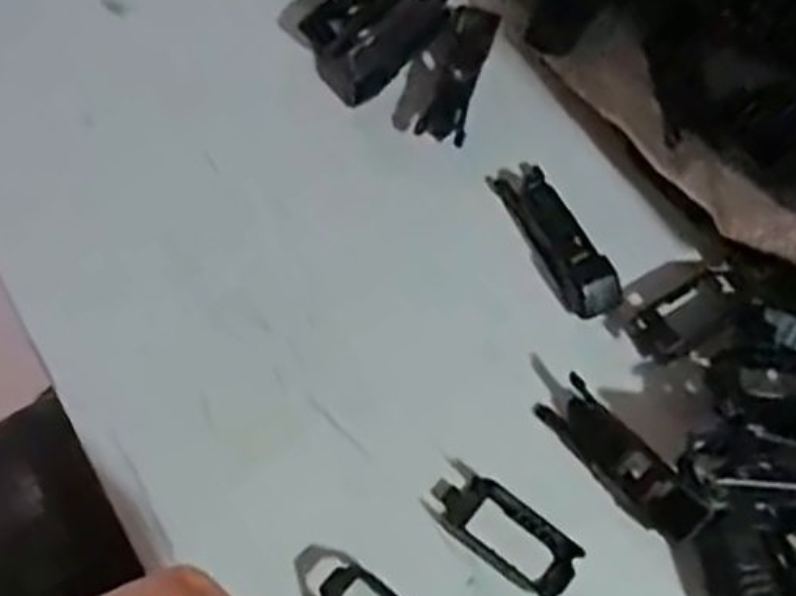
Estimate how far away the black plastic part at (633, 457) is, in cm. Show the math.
Edges: (542, 404), (682, 540)
Physical size ≈ 6.9 cm
Apparent size = √((682 - 542)² + (540 - 404)²) = 195 px
Focal length ≈ 1010 px
Distance = focal length × physical size / apparent size = 1010 × 6.9 / 195 = 35.7 cm
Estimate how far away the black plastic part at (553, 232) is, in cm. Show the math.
Edges: (506, 168), (603, 314)
Physical size ≈ 6.8 cm
Apparent size = √((603 - 506)² + (314 - 168)²) = 175 px
Distance = focal length × physical size / apparent size = 1010 × 6.8 / 175 = 39.2 cm
